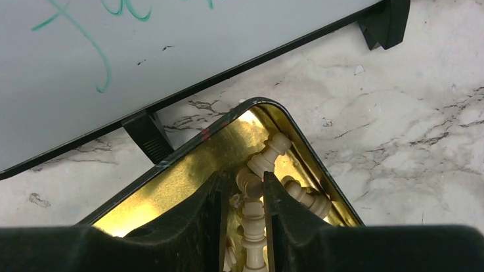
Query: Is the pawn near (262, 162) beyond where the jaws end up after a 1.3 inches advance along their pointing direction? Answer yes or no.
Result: No.
